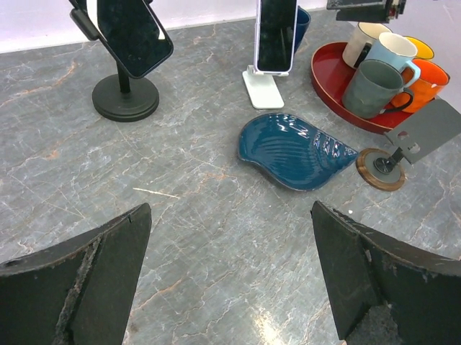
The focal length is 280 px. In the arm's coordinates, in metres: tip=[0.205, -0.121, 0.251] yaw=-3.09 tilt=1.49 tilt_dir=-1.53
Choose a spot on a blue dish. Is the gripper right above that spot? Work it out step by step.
Blue dish: pixel (293, 151)
Going straight down, the gripper lands at: (200, 300)
Offset right in the picture ≈ 0.144 m
Offset up in the picture ≈ 0.248 m
Picture right, in the arm's axes = (cos(yaw), sin(yaw)) = (cos(-3.09), sin(-3.09)) = (-0.999, -0.052)
Picture up, in the arm's axes = (-sin(yaw), cos(yaw)) = (0.052, -0.999)
Move = offset right · picture right + offset up · picture up = 0.144 · (-0.999, -0.052) + 0.248 · (0.052, -0.999) = (-0.131, -0.255) m
Goal = tip + move = (0.205, -0.121) + (-0.131, -0.255) = (0.074, -0.376) m
Distance to move = √((-0.131)² + (-0.255)²) = 0.287 m
Lined up (within 0.02 m)? 0.287 ≥ 0.02, so no
